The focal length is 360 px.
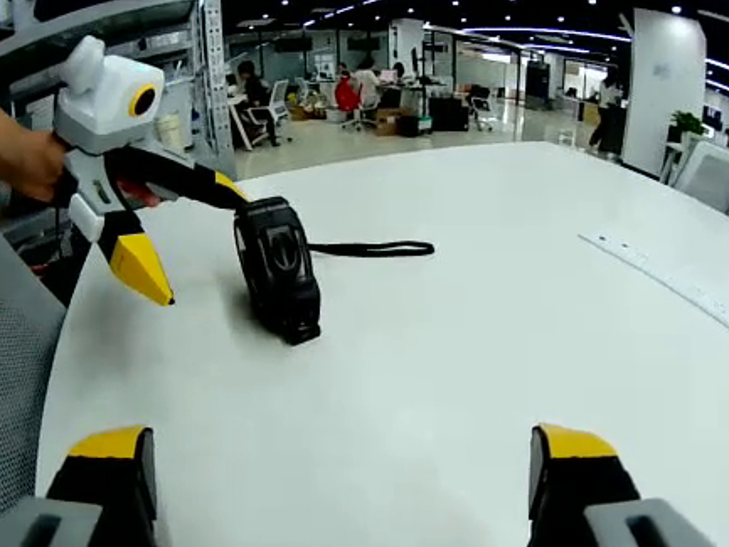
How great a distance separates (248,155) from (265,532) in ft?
13.52

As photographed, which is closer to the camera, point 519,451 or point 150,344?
point 519,451

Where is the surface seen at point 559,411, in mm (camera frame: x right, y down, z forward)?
(125, 88, 190)

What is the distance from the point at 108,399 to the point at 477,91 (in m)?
5.96

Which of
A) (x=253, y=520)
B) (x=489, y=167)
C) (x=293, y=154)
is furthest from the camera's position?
(x=293, y=154)

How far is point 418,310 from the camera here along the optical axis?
283 mm

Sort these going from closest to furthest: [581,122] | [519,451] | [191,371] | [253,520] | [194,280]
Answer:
[253,520], [519,451], [191,371], [194,280], [581,122]

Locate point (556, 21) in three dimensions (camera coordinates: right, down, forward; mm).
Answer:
(3469, -4390, 4420)

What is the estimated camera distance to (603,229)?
0.42 metres

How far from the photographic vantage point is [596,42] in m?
4.34

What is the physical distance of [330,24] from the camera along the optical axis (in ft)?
16.68

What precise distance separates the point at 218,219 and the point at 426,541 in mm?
439

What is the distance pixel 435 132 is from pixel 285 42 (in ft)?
10.10

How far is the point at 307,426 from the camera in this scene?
19.1 cm

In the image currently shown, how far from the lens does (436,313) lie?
28.0 cm

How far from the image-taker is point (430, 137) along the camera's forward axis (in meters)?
4.31

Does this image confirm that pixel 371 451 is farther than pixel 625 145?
No

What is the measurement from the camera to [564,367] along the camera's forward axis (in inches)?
8.73

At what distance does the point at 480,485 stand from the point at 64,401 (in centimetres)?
28.3

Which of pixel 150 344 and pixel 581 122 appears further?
pixel 581 122

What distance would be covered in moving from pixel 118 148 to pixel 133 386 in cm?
17.8

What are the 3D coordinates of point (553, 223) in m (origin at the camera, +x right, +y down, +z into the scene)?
(0.255, -0.066, 0.430)

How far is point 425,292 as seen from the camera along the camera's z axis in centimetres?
30.6
